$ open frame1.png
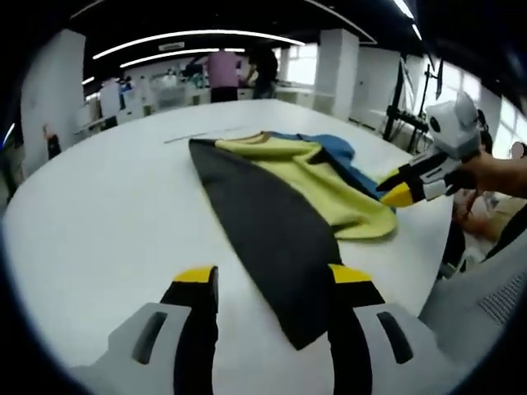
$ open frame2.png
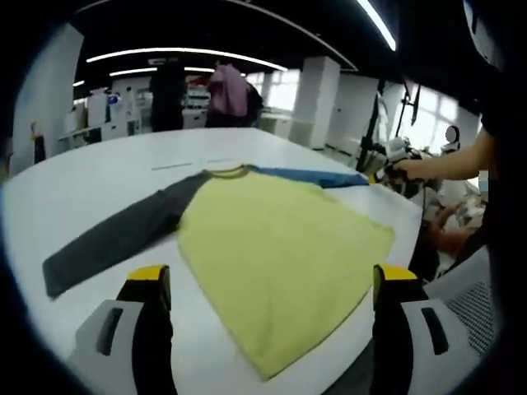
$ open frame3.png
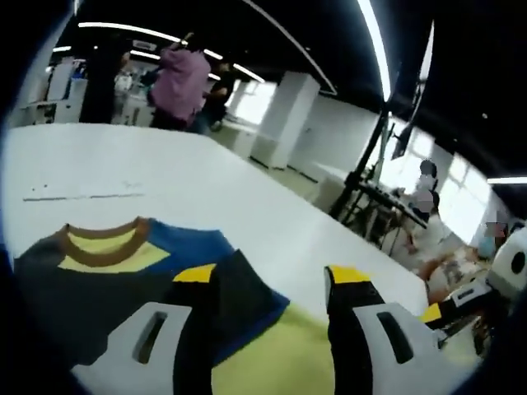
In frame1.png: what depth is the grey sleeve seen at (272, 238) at 171 mm
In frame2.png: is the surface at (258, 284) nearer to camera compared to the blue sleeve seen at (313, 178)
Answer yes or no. yes
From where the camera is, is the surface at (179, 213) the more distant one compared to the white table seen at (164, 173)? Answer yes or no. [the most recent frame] no
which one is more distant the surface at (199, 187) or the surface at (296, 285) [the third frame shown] the surface at (199, 187)
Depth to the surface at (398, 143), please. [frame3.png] 1256 mm
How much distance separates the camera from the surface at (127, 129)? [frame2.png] 1517 mm
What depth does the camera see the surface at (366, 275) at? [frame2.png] 222 mm
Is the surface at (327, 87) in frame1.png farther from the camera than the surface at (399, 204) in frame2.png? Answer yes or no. yes
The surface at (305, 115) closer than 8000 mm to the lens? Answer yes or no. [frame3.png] yes
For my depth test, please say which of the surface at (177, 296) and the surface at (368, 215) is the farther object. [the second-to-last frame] the surface at (368, 215)
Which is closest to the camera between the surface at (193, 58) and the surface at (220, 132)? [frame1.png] the surface at (220, 132)
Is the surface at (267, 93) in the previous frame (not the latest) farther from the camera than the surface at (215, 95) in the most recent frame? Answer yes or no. yes
